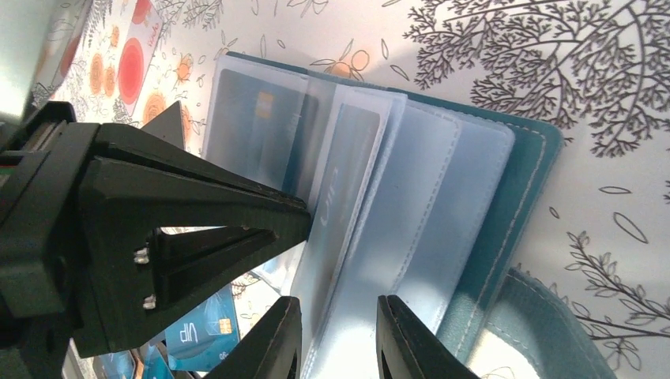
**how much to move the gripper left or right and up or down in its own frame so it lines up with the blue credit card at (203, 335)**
Left 3.4 inches, down 3.9 inches.

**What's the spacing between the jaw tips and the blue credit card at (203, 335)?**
Approx. 6.0 inches.

